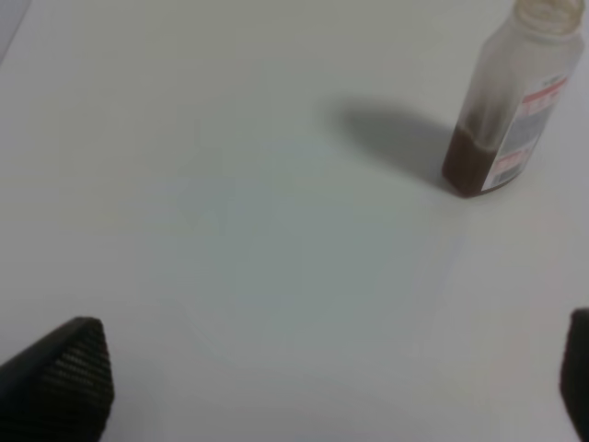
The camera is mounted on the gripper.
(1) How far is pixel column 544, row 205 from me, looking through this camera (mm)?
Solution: around 412 mm
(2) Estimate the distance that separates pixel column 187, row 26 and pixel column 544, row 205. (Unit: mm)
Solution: around 366 mm
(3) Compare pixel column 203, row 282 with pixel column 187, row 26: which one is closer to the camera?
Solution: pixel column 203, row 282
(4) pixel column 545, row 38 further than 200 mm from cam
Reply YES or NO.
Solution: YES
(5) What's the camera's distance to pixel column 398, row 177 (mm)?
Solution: around 427 mm
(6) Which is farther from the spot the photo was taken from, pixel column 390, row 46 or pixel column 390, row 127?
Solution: pixel column 390, row 46
